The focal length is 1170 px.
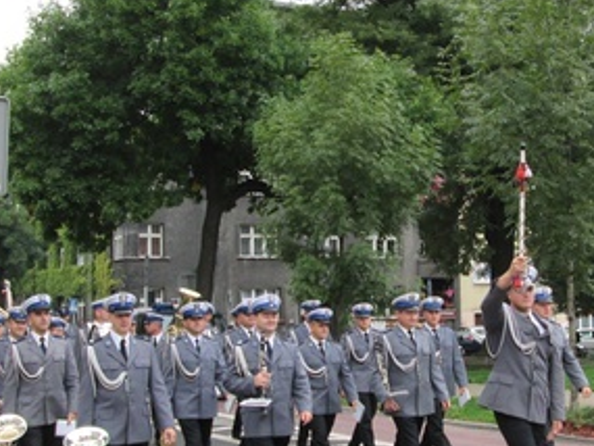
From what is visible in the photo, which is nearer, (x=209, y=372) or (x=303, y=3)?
(x=209, y=372)

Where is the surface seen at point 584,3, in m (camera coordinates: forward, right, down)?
(19.14, 4.76, -3.64)

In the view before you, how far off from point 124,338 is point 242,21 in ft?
78.8

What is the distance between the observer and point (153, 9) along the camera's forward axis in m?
31.7

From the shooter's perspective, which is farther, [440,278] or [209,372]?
[440,278]

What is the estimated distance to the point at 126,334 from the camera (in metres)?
9.08

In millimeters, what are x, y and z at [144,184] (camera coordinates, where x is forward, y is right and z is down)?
(34095, -4324, -1102)

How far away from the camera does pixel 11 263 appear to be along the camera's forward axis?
74.6 metres

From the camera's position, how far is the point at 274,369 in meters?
9.72

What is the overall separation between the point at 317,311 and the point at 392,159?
475 inches

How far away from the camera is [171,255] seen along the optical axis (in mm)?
64301

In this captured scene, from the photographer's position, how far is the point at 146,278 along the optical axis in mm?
64270

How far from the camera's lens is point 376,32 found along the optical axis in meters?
33.8

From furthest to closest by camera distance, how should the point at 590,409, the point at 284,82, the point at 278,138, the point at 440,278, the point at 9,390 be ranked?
the point at 440,278, the point at 284,82, the point at 278,138, the point at 590,409, the point at 9,390

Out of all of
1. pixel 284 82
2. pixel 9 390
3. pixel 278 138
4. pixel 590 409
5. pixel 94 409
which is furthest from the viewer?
pixel 284 82

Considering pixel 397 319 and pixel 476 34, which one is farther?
pixel 476 34

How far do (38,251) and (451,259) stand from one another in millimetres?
41458

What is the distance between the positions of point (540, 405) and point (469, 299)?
5927 centimetres

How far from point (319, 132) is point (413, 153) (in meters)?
2.29

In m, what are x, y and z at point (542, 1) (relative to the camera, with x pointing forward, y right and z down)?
(18.74, 3.97, -3.59)

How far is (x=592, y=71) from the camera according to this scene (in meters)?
18.4

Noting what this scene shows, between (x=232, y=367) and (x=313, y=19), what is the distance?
25928 millimetres

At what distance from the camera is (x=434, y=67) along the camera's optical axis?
3102 cm
